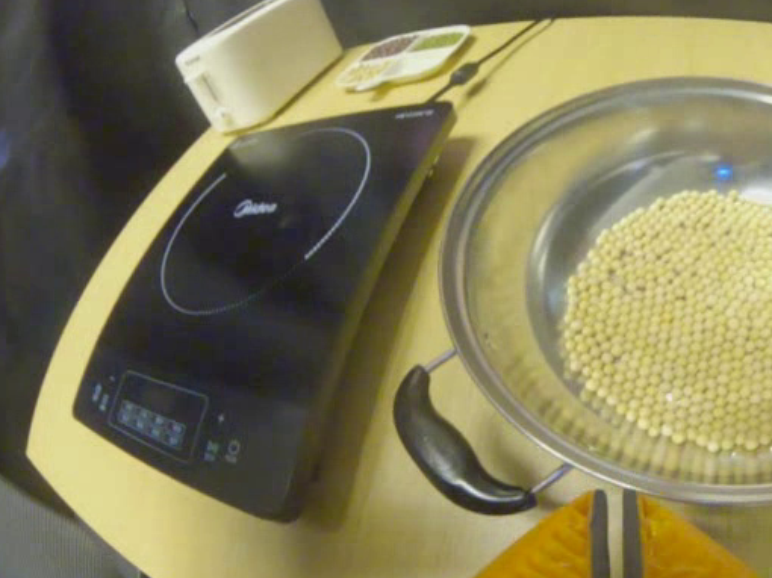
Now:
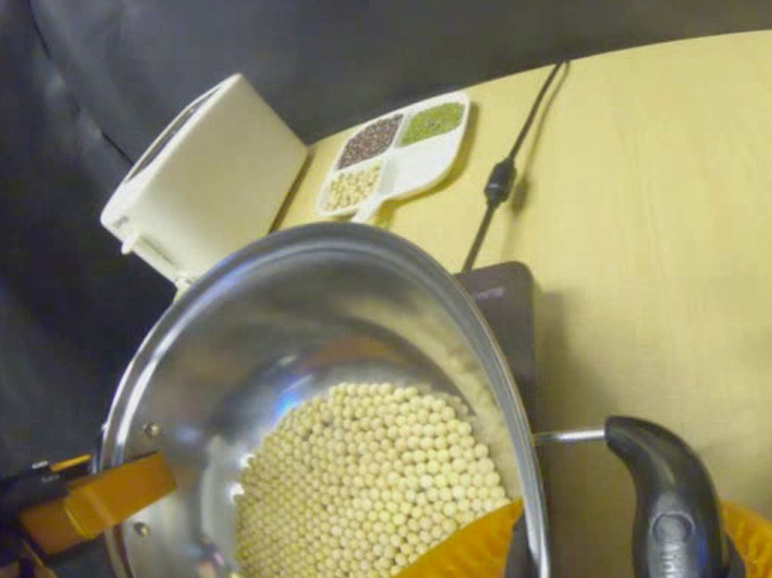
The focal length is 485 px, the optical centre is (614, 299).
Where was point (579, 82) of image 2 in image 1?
[553, 31]
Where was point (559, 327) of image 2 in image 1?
[456, 158]
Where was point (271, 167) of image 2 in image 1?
[313, 53]
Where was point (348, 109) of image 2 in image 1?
[383, 28]
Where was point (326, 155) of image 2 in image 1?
[355, 54]
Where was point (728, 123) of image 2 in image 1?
[639, 67]
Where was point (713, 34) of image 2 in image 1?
[671, 16]
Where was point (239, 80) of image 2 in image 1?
out of view
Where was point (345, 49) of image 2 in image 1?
out of view
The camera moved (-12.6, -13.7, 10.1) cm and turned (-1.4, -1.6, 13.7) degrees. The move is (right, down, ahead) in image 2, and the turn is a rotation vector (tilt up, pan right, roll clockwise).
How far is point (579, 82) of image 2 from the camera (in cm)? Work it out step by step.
Same point in image 1: (553, 31)
Lens distortion: too large to triangulate
Depth ≈ 45.7 cm
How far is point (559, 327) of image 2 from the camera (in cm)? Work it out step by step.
Same point in image 1: (456, 158)
Lens distortion: too large to triangulate
Depth ≈ 30.2 cm
